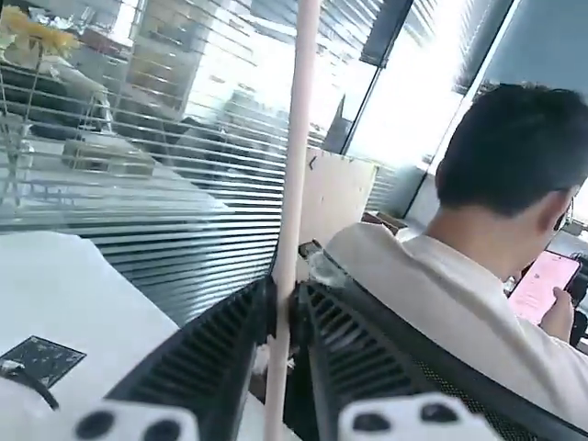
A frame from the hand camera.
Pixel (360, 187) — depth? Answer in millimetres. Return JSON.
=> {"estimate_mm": 1265}
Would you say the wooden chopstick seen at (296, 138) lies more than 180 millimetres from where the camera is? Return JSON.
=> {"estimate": false}
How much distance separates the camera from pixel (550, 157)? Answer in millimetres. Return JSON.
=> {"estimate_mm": 483}
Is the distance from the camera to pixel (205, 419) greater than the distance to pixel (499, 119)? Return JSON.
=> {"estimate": false}
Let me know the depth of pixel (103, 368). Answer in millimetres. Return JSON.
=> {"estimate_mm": 415}
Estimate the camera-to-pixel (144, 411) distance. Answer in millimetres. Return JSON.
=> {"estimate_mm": 76}
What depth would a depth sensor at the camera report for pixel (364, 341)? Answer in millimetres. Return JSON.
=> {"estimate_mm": 100}
